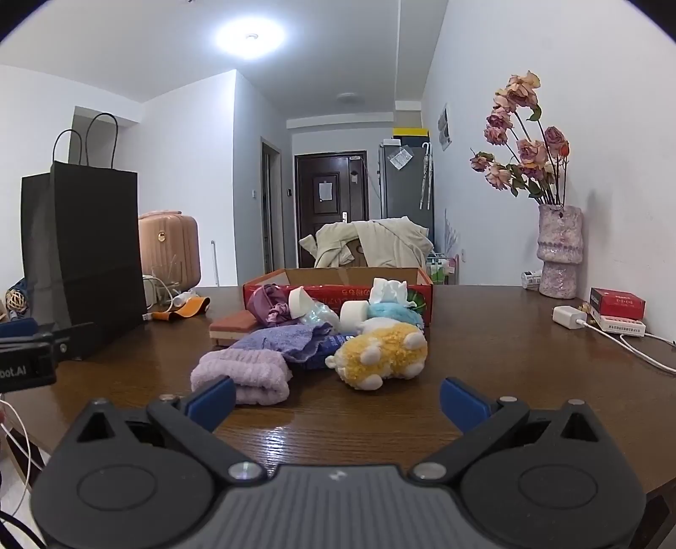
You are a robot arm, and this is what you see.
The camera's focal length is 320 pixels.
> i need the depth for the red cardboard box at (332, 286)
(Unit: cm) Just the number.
51.4
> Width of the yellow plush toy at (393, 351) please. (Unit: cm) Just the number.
5.2
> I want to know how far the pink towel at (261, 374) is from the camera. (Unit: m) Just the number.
0.287
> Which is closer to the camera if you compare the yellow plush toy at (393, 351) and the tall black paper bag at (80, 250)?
yellow plush toy
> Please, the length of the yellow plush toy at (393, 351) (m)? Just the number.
0.098
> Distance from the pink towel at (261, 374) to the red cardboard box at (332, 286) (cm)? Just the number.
25.3
